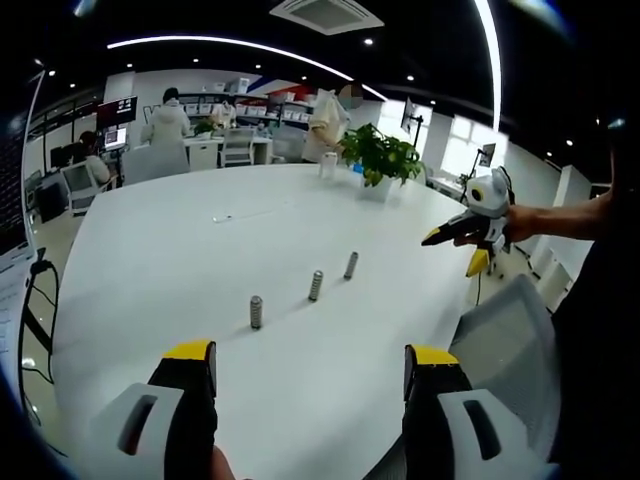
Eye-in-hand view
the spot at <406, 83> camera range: 3.81 metres
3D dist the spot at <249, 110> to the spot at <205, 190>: 5.28 metres
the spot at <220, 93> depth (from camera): 3.87 metres
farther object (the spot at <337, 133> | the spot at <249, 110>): the spot at <249, 110>
